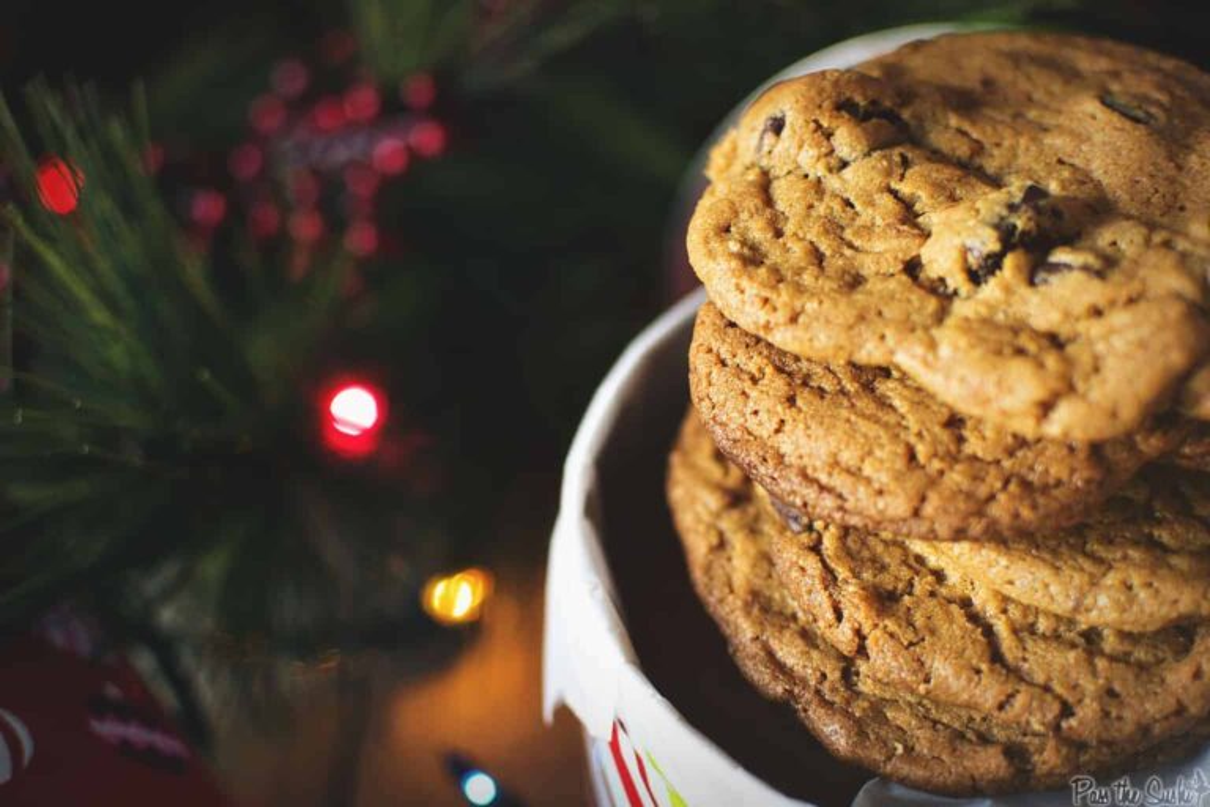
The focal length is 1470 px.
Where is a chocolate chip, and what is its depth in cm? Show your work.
Pixel: (1007, 237)
Edges: (971, 281), (1045, 189)
Span in pixels = √((1045 - 971)² + (281 - 189)²) = 118 px
Actual span ≈ 1.8 cm
Depth = focal length × actual span / span in pixels = 1470 × 1.8 / 118 = 22.4 cm
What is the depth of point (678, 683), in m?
0.261
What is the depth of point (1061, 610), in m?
0.232
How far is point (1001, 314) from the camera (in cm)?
21.8
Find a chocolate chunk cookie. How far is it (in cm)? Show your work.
Pixel: (892, 445)
Edges: (694, 393), (1109, 492)
Span in pixels = √((1109 - 694)² + (492 - 393)²) = 427 px
Actual span ≈ 6.5 cm
Depth = focal length × actual span / span in pixels = 1470 × 6.5 / 427 = 22.4 cm
